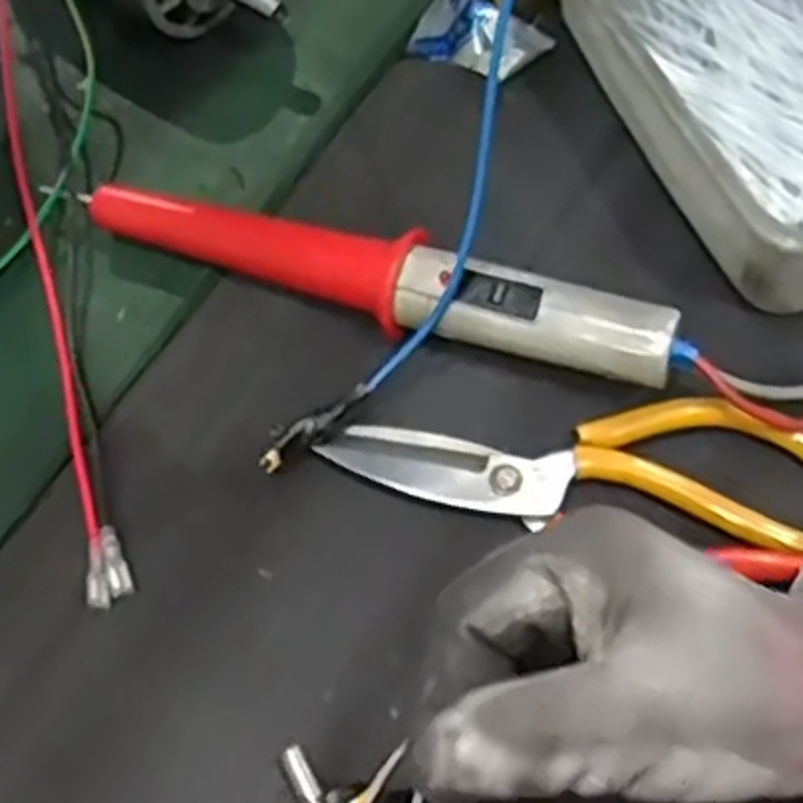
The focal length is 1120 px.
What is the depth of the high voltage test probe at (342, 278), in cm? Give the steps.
Endpoints: (92, 218), (674, 335)
Actual span ≈ 23.5 cm
Apparent span = √((674 - 92)² + (335 - 218)²) = 594 px
Distance = focal length · actual span / apparent span = 1120 · 23.5 / 594 = 44.3 cm
